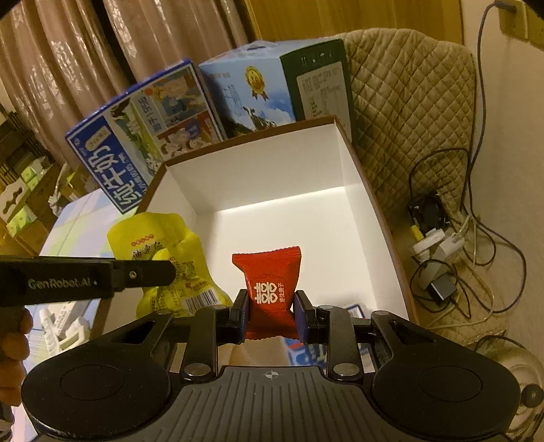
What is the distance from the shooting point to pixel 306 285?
28.4 centimetres

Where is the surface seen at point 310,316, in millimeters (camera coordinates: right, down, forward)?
(16, 33, 100)

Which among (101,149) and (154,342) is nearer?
(154,342)

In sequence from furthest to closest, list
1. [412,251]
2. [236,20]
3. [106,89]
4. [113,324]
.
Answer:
[106,89] → [236,20] → [412,251] → [113,324]

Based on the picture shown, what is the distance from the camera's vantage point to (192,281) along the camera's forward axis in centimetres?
20.2

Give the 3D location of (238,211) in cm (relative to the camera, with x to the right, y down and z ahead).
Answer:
(-5.2, -3.7, 39.3)

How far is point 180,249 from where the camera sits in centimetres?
20.6

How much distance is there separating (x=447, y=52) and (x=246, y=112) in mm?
479

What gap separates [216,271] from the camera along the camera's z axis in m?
0.33

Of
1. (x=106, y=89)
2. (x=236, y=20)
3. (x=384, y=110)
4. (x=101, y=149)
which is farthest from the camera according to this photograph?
(x=106, y=89)

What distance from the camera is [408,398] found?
0.04 metres

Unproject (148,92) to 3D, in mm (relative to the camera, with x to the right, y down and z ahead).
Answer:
(-220, -255, 362)

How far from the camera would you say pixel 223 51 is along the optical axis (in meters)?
1.04

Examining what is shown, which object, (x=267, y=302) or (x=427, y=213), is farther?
(x=427, y=213)

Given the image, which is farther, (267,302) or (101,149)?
(101,149)

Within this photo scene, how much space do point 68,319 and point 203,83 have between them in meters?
0.48

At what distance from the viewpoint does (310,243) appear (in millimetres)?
320

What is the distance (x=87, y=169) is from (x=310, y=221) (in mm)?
436

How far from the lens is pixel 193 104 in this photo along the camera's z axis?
16.35 inches

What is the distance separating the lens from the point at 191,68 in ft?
1.20

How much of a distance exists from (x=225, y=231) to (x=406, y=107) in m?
0.47

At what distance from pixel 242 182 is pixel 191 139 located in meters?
0.19

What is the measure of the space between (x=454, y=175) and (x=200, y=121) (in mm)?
653
